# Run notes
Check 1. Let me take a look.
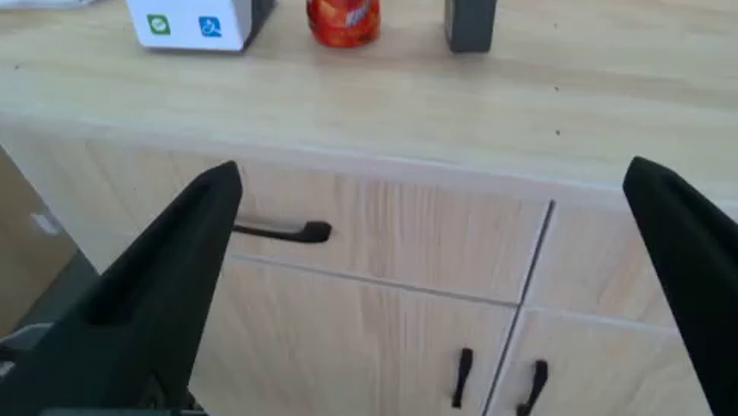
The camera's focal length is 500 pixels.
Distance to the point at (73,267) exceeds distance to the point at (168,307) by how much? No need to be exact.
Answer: 141 centimeters
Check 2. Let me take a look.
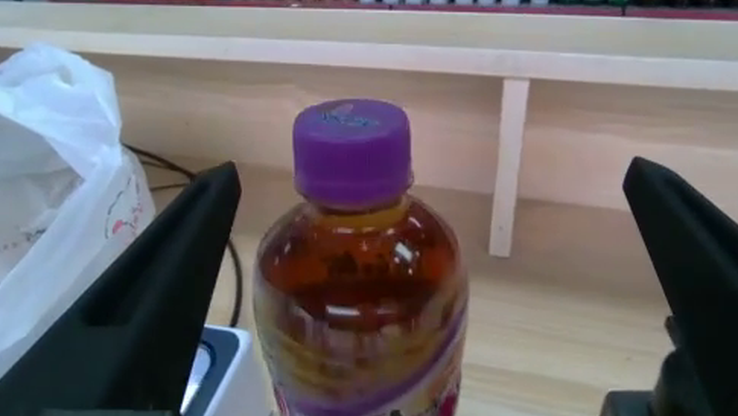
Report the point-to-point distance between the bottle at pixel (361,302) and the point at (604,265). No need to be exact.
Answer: 35 centimeters
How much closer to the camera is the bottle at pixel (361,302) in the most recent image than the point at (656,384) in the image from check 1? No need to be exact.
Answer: 40 centimeters
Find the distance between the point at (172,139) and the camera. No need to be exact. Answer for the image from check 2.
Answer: 64 centimeters
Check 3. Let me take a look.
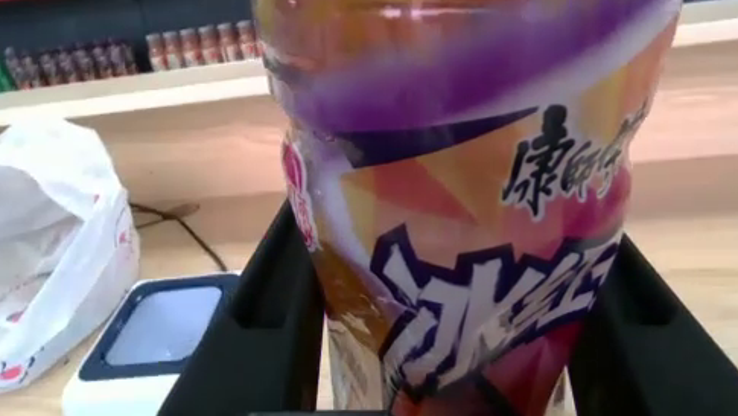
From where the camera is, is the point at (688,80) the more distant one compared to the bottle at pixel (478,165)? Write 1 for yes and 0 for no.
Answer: 1
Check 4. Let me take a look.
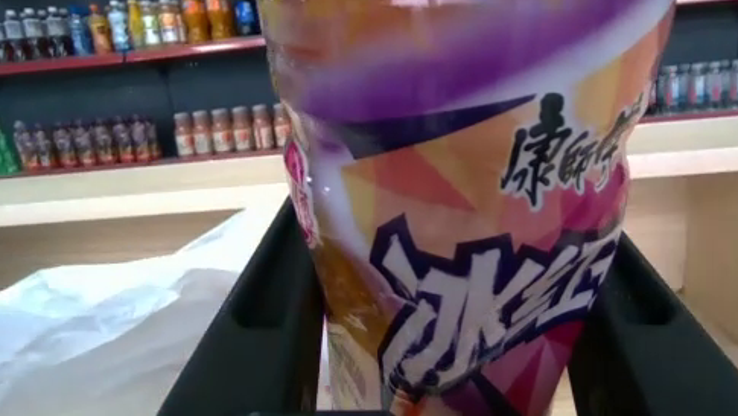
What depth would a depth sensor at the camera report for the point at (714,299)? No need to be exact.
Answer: 45 centimeters
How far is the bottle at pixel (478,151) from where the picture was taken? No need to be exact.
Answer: 6 centimeters
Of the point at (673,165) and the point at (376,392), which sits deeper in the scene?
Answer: The point at (673,165)
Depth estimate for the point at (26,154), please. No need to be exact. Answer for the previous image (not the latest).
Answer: 48 centimeters
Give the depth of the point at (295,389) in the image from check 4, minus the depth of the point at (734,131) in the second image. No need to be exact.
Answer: -32 centimeters
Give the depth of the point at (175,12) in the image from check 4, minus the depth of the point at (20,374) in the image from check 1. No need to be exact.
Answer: 160 centimeters
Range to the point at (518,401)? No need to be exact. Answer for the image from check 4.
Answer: 9 centimeters
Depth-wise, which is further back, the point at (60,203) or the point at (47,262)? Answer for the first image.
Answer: The point at (47,262)
